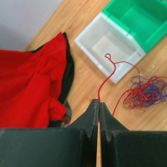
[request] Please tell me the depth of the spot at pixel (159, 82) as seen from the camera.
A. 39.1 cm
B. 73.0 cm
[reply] A
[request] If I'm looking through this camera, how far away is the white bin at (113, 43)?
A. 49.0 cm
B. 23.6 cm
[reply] A
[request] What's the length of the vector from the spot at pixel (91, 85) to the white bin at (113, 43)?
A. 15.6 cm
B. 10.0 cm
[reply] A
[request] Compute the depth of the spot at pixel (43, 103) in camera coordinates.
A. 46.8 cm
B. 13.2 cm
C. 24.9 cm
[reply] A
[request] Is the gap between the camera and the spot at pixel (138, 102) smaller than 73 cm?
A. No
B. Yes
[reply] B
